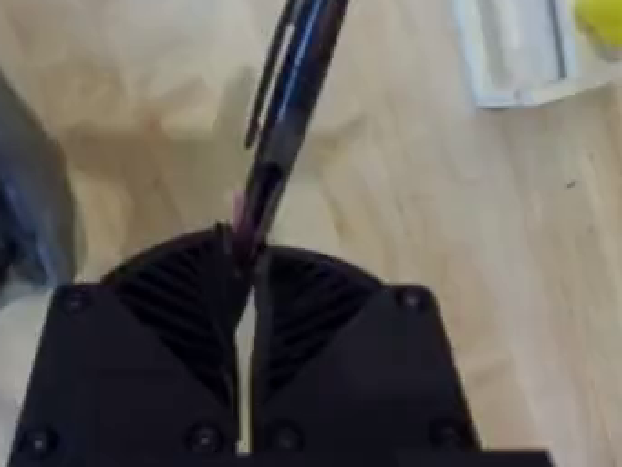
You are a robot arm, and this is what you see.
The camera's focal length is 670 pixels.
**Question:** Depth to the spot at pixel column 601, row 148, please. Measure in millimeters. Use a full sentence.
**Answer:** From the lens, the spot at pixel column 601, row 148 is about 505 millimeters away.

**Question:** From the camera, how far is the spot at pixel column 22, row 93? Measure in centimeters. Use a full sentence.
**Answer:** From where the picture was taken, the spot at pixel column 22, row 93 is about 37.5 centimeters away.

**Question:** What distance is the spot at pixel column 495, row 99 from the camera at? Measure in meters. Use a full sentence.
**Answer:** The spot at pixel column 495, row 99 is at a depth of 0.457 meters.

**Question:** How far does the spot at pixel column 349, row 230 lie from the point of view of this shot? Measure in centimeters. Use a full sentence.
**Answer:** Measured from the camera, the spot at pixel column 349, row 230 is 45.1 centimeters away.

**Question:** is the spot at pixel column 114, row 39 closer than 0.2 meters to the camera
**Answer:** No

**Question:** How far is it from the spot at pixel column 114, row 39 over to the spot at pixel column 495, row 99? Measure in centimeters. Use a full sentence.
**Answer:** distance from the spot at pixel column 114, row 39 to the spot at pixel column 495, row 99 is roughly 25.0 centimeters

